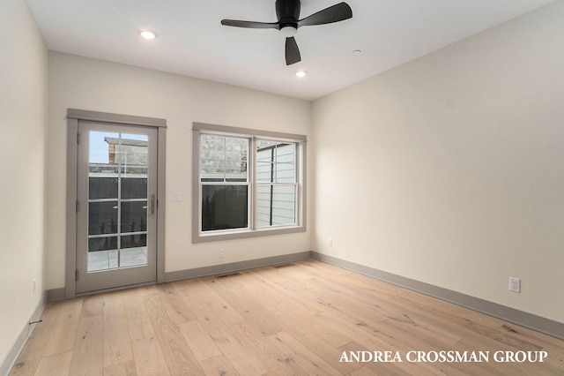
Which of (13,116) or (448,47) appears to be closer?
(13,116)

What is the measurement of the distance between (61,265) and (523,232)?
4810mm

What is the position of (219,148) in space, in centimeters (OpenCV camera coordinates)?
(-95, -60, 443)

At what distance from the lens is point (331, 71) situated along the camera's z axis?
3916 millimetres

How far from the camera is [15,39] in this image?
2168mm

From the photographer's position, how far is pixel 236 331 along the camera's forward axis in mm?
2574

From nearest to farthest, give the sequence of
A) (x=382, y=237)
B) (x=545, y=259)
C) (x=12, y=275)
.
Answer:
(x=12, y=275), (x=545, y=259), (x=382, y=237)

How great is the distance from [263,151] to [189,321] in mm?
2924

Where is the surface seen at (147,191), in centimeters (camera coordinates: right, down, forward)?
(-177, 5, 381)

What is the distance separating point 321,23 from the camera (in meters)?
2.38

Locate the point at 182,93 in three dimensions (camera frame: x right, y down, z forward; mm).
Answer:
(-1375, -1313, 4016)

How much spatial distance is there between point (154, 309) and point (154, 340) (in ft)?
2.21

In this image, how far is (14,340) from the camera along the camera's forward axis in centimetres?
216

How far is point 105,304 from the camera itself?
316 cm

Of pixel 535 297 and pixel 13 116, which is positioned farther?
pixel 535 297

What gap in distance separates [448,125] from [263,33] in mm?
2247

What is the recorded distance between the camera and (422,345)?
2.34 meters

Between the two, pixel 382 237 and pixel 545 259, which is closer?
pixel 545 259

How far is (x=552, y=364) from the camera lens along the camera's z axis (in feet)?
6.85

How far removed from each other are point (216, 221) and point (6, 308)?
259cm

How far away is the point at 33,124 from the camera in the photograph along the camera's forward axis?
2.65 metres

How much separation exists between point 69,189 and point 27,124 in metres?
1.06

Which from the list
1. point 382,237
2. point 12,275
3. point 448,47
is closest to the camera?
point 12,275
